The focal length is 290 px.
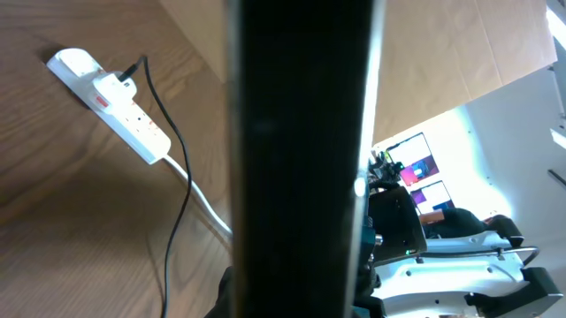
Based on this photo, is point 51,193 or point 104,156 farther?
point 104,156

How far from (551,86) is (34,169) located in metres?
4.369

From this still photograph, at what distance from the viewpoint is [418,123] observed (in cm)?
84.5

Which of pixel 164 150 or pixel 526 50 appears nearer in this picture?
pixel 164 150

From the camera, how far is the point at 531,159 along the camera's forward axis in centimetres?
358.9

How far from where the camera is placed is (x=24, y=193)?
0.317 metres

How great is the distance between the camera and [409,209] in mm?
222

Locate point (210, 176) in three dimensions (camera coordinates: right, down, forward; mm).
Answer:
(-159, 36, 615)

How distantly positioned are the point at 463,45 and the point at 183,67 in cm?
70.4

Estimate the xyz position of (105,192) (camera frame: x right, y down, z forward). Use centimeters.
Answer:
(-25.1, 4.6, 39.9)

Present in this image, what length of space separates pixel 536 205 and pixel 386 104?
4.482 m

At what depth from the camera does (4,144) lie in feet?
1.059

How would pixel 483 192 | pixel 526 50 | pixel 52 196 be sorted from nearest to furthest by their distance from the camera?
1. pixel 52 196
2. pixel 526 50
3. pixel 483 192

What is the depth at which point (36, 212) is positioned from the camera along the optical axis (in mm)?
320

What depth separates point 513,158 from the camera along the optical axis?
3.621 metres

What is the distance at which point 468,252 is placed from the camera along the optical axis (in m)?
0.311

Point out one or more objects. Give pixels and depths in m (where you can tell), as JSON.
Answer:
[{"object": "phone", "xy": [301, 159]}, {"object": "socket", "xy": [133, 115], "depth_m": 0.470}, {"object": "black cable", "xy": [188, 176]}]

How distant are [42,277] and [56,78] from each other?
0.277 meters
